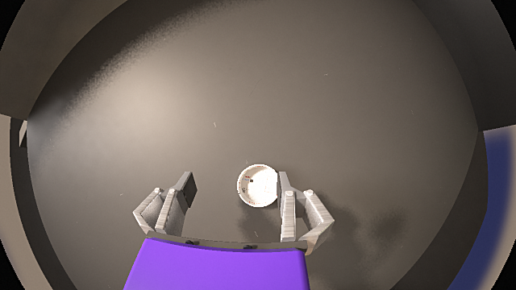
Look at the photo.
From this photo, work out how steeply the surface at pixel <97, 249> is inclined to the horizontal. about 0°
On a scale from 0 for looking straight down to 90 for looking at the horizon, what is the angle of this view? about 6°
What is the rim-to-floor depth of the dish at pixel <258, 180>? about 1.3cm
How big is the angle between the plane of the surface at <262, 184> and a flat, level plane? about 0°
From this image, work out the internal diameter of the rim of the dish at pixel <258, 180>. about 4.8cm
